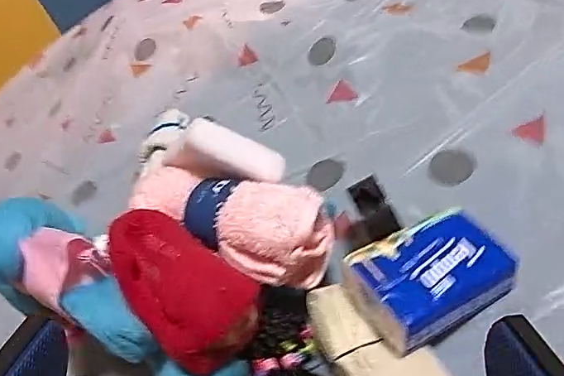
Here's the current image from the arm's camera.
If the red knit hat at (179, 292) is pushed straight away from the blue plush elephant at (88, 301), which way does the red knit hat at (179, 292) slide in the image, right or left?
right
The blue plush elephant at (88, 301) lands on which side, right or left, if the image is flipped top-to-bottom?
left
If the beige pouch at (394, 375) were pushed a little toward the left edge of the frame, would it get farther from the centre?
no
